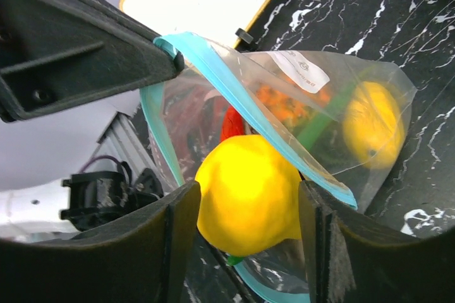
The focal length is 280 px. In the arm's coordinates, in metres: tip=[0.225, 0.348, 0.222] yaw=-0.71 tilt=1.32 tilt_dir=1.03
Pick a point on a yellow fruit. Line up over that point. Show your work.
Yellow fruit: pixel (247, 178)
Going straight down, the gripper lands at: (248, 185)
Offset right in the image ≈ -0.001 m
Offset up in the image ≈ 0.004 m
Image right, in the arm's axes = (cos(yaw), sin(yaw)) = (cos(-0.71), sin(-0.71)) = (0.758, -0.652)
Image up, in the arm's axes = (-sin(yaw), cos(yaw)) = (0.652, 0.758)
Move = offset right × image right + offset up × image up = -0.001 × (0.758, -0.652) + 0.004 × (0.652, 0.758) = (0.002, 0.004) m
Target = tip + move = (0.225, 0.348) + (0.002, 0.004) = (0.227, 0.352) m
Length of the move = √(0.002² + 0.004²) = 0.004 m
Lined up already (within 0.02 m)? 0.004 < 0.02, so yes
